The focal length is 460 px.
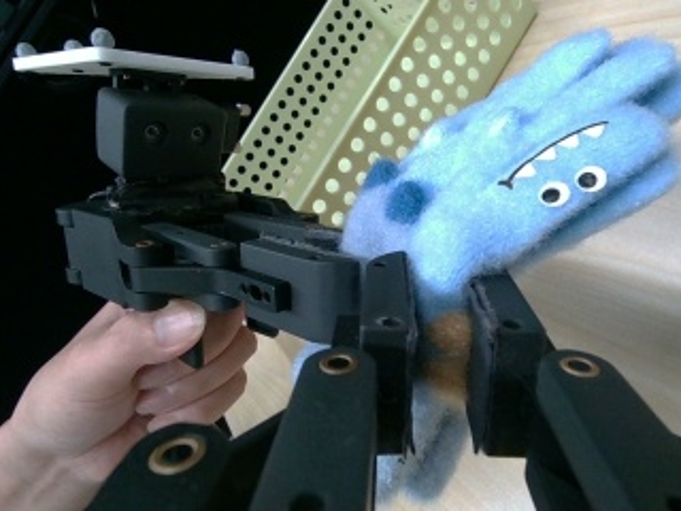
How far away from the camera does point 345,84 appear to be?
479 mm

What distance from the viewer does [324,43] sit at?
461mm

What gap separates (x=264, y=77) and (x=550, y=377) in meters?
0.992

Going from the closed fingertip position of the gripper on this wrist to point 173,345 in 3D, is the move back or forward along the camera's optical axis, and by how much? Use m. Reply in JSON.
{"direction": "forward", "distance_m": 0.051}

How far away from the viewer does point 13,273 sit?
920 millimetres

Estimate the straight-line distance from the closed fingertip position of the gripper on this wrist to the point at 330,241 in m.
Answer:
0.053

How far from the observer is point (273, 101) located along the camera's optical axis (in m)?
0.457

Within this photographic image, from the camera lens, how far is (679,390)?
0.157m

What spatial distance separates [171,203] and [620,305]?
0.625 ft

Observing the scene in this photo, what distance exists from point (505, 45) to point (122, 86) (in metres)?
0.254

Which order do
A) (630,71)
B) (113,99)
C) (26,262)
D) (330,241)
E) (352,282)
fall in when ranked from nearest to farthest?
(630,71), (352,282), (330,241), (113,99), (26,262)

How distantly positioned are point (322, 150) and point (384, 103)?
0.204m

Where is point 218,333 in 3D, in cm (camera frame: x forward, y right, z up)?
(18.8, -4.8, -3.1)

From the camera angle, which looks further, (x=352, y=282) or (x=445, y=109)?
(x=445, y=109)

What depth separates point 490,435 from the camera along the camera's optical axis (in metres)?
0.076

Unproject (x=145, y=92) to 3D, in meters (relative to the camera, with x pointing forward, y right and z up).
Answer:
(0.190, -0.076, 0.064)

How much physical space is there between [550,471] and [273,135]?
0.437 m

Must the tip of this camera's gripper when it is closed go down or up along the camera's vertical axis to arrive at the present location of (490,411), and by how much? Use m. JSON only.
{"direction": "down", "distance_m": 0.019}

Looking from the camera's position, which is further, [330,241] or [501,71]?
[501,71]

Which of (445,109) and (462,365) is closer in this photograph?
(462,365)

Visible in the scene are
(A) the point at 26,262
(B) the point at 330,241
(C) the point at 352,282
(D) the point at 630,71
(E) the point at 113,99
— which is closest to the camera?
(D) the point at 630,71

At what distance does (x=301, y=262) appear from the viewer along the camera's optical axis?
12.7cm

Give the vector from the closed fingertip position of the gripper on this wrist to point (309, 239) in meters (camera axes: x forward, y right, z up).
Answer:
(0.055, -0.030, 0.012)

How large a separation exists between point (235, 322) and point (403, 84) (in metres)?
0.186

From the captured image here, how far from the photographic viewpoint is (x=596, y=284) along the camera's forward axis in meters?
0.200

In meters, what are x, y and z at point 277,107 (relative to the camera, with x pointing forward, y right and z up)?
(0.460, -0.060, 0.145)

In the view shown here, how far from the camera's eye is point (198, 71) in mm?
185
